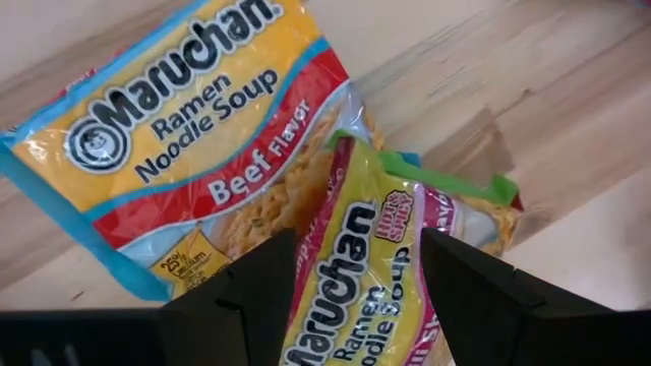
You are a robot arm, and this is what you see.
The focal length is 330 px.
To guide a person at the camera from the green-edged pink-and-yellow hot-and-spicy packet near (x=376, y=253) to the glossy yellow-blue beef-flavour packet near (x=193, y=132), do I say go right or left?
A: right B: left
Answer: B
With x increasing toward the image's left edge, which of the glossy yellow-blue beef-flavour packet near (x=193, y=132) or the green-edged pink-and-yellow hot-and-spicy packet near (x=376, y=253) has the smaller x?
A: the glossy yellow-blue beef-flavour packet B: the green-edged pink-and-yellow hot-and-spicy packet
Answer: B
